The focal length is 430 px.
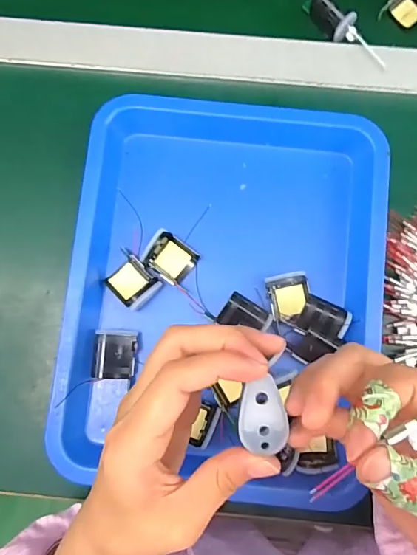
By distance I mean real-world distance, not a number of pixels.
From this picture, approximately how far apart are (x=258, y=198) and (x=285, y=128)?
0.236 feet

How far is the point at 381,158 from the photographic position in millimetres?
374

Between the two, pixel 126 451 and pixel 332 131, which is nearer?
pixel 126 451

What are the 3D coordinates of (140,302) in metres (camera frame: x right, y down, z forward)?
(-0.059, 0.021, 0.370)

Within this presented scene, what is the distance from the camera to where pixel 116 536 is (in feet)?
0.638

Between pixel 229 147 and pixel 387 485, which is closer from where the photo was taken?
pixel 387 485

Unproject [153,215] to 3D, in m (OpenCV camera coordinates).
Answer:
(-0.049, -0.055, 0.384)

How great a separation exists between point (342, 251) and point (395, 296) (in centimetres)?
6.0

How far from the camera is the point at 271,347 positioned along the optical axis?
0.215 metres

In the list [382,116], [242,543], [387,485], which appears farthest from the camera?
[382,116]

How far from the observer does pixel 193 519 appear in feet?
0.625

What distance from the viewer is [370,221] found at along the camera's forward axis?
1.215 feet

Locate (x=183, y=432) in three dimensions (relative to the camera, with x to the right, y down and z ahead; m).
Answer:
(-0.014, 0.086, 0.238)

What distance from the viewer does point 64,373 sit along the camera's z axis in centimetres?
35.1

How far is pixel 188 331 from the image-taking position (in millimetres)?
202

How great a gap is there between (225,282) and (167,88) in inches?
7.71

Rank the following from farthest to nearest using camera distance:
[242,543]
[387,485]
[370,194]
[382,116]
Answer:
[382,116]
[370,194]
[242,543]
[387,485]

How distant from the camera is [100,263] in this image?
381 millimetres

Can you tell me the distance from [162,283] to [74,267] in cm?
7.6

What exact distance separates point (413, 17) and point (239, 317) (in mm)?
359

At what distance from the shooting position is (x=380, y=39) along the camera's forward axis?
1.433ft

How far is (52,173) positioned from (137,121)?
173 mm

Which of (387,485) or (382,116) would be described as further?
(382,116)
